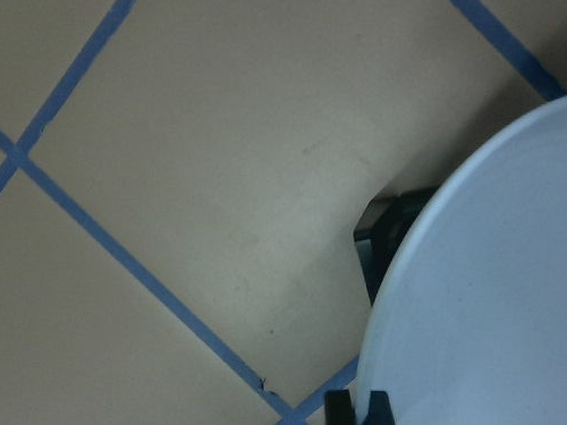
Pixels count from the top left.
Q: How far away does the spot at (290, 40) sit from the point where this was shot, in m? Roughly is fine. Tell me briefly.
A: The spot at (290, 40) is at a depth of 0.27 metres.
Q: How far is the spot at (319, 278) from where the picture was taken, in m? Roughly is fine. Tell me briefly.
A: The spot at (319, 278) has a depth from the camera of 0.30 metres.
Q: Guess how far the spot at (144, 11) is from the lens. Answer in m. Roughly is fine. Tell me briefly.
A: From where the picture was taken, the spot at (144, 11) is about 0.29 metres away.
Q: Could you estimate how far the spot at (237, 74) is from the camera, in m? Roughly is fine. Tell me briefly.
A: The spot at (237, 74) lies at roughly 0.29 metres from the camera.
